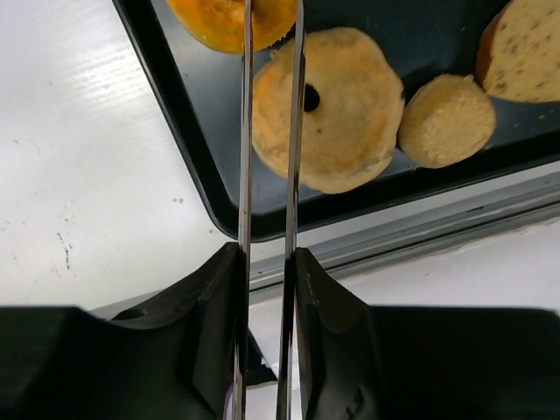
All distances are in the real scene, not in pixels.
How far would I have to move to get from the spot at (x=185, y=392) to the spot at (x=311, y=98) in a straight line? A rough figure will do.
Around 0.22 m, point to point.
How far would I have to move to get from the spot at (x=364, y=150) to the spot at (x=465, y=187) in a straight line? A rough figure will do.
Around 0.13 m, point to point.
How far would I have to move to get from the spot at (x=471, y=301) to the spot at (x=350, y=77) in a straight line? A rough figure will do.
Around 0.27 m, point to point.
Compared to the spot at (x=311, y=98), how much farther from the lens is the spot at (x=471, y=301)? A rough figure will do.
0.11 m.
